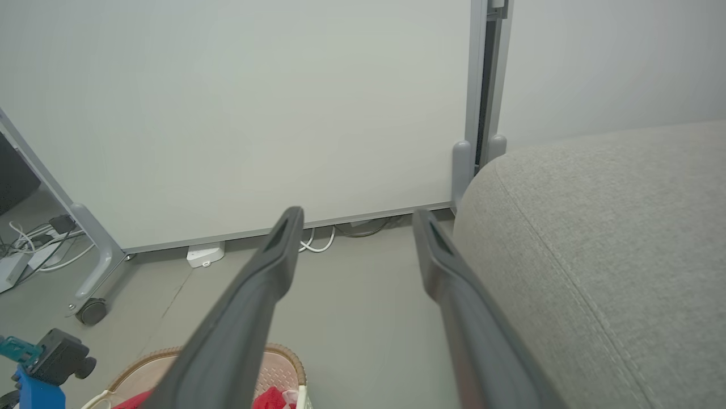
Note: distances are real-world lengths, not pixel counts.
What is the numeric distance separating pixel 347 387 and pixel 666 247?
468mm

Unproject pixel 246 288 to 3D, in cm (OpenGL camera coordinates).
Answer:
(-2.9, -2.2, -7.0)

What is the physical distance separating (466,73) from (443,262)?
1.832 ft

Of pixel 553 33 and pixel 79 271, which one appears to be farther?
pixel 79 271

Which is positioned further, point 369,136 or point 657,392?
point 369,136

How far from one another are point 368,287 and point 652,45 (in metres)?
0.757

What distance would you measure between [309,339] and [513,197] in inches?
18.22

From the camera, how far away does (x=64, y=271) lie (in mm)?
845

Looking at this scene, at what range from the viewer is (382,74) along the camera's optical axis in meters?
0.527

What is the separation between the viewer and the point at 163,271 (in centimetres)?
77.6

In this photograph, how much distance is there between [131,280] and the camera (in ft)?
2.514

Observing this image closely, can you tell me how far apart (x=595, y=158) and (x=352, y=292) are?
0.502m

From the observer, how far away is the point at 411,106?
566 millimetres

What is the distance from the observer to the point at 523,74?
538 mm

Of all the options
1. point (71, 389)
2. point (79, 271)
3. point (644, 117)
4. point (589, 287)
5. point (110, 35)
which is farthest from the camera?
point (79, 271)

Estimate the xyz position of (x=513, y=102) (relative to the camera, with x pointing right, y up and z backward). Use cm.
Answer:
(32.0, 20.9, -57.1)

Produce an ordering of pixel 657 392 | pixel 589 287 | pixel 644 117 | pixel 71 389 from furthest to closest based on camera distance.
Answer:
pixel 644 117 → pixel 71 389 → pixel 589 287 → pixel 657 392

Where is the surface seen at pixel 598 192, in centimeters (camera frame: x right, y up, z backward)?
(21.3, 0.9, -24.0)

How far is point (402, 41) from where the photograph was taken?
497 millimetres

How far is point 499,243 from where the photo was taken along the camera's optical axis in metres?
0.276

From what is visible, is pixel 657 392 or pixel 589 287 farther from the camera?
pixel 589 287

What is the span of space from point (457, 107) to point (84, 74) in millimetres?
733

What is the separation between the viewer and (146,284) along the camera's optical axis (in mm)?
745
